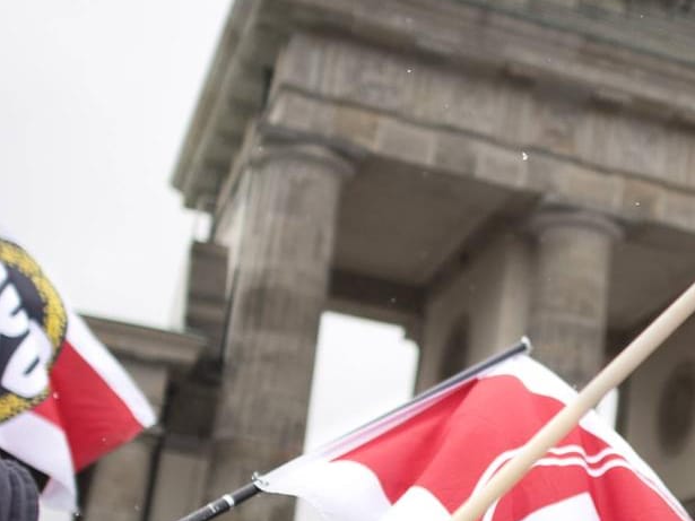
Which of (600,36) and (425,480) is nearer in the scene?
(425,480)

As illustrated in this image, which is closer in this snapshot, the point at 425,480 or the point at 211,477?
the point at 425,480

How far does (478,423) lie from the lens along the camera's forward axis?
13.3ft

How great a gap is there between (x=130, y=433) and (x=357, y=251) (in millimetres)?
20463

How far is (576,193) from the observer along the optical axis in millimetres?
24066

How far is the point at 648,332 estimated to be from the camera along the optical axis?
2943 mm

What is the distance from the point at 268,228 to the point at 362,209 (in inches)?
165

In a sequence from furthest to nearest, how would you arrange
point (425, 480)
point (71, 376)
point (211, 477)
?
1. point (211, 477)
2. point (71, 376)
3. point (425, 480)

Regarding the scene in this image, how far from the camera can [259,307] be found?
22.6 metres

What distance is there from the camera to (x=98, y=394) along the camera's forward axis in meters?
8.59

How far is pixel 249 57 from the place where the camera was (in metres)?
24.8

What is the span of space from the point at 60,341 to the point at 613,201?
55.0 ft

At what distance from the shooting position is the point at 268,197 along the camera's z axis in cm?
2321

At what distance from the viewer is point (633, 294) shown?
29.0 metres

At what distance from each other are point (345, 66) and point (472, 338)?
6.00 meters

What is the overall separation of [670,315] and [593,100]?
868 inches

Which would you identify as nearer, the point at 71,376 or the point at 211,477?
the point at 71,376

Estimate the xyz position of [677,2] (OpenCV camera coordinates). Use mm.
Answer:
(6013, -4698, 26543)

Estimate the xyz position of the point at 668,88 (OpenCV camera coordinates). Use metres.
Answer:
(5.38, -2.89, 24.35)

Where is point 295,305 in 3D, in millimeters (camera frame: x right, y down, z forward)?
(-771, 699, 22646)

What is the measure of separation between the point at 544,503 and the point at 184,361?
19493 mm

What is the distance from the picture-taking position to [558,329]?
23216mm

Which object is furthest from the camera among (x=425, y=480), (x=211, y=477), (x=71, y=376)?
(x=211, y=477)
